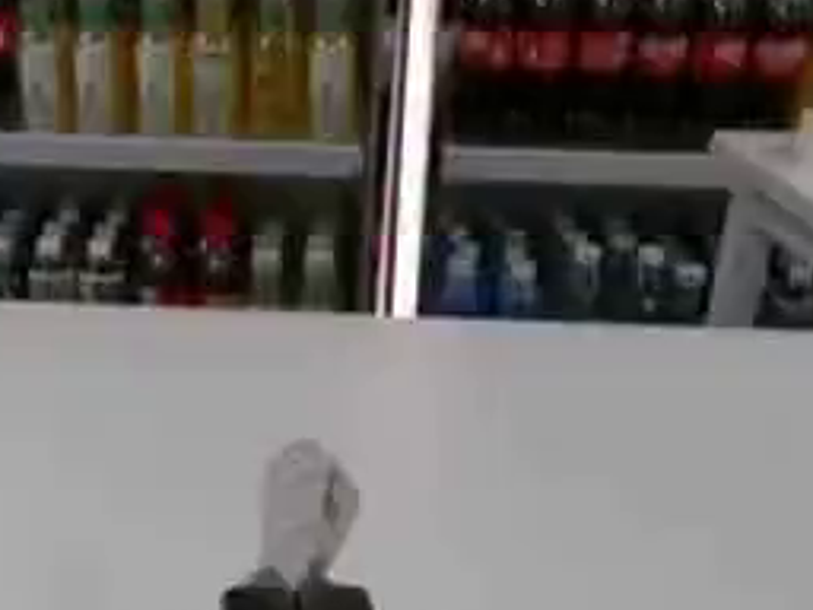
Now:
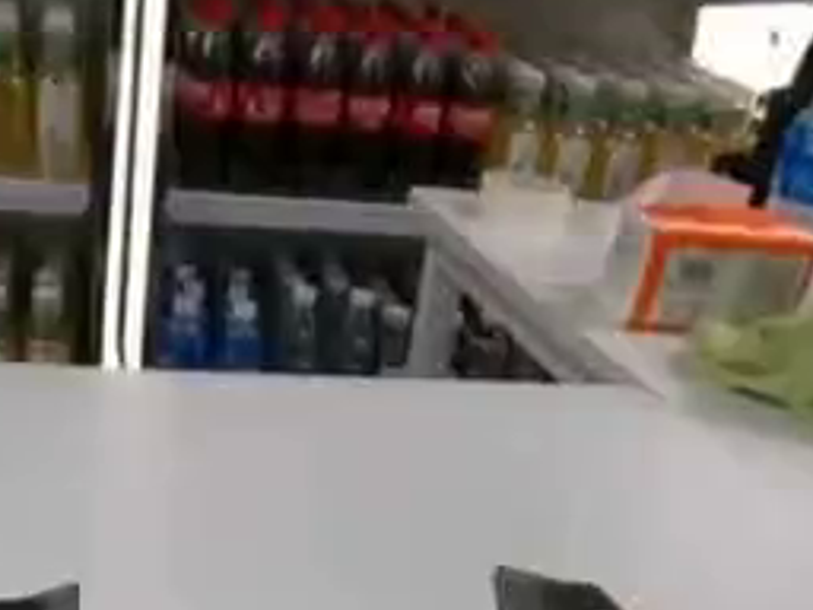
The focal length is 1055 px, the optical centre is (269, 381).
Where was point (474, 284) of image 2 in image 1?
[795, 233]
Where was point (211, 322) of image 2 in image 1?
[486, 284]
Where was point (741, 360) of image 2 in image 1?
out of view
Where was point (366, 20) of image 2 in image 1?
out of view
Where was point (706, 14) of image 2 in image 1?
out of view
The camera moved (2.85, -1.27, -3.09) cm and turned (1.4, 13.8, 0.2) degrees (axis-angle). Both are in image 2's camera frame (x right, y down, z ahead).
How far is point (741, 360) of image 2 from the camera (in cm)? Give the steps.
Match in image 1: out of view, so can't triangulate
Estimated depth ≈ 74.8 cm
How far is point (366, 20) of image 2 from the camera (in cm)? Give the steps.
Match in image 1: out of view, so can't triangulate
Estimated depth ≈ 140.9 cm
